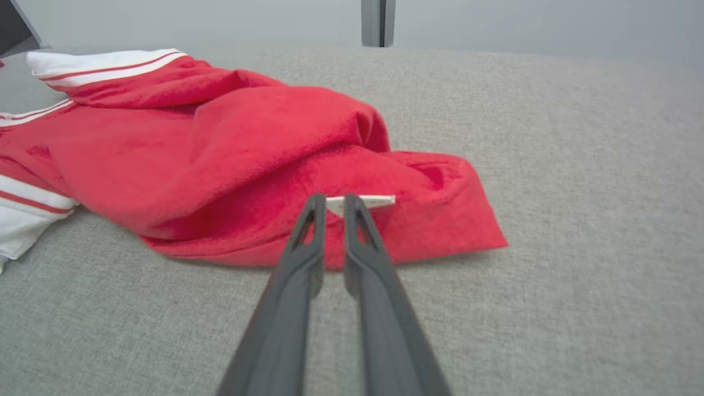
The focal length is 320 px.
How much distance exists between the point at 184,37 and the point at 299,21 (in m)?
0.304

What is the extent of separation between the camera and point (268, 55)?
340 millimetres

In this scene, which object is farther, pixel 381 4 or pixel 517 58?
pixel 381 4

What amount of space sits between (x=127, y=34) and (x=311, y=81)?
763mm

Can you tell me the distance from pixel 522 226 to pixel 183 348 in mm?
178

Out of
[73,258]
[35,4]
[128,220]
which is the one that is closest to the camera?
[128,220]

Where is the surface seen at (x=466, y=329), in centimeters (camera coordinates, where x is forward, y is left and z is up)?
(14.0, -5.0, -5.7)

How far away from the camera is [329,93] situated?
16.7cm

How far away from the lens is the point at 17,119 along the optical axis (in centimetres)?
25.8

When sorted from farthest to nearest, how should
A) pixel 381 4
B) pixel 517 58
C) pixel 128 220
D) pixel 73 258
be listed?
pixel 381 4 → pixel 517 58 → pixel 73 258 → pixel 128 220

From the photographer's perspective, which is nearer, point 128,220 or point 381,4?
point 128,220

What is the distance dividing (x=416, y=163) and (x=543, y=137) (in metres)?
0.118

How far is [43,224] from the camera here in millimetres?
175

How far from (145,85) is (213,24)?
510 millimetres

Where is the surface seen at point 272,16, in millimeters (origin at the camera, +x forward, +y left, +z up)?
(625, 163, 374)

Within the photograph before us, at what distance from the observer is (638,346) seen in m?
0.133

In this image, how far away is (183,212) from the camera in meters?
0.140

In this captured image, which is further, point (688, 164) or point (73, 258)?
point (688, 164)

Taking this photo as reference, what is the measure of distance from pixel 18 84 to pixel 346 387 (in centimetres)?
49.9

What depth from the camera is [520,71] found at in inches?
11.61

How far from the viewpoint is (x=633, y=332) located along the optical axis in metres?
0.136

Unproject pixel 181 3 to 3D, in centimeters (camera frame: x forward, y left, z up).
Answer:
(64.9, 37.2, 42.6)

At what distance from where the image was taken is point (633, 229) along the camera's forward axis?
169mm
